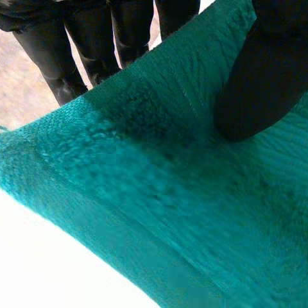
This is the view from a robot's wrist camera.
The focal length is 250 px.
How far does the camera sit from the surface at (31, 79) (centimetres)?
60.2 centimeters
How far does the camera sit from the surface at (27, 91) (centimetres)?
60.7 centimeters
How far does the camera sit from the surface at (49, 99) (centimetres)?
62.9 centimeters
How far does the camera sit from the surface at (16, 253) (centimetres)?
45.3 centimeters
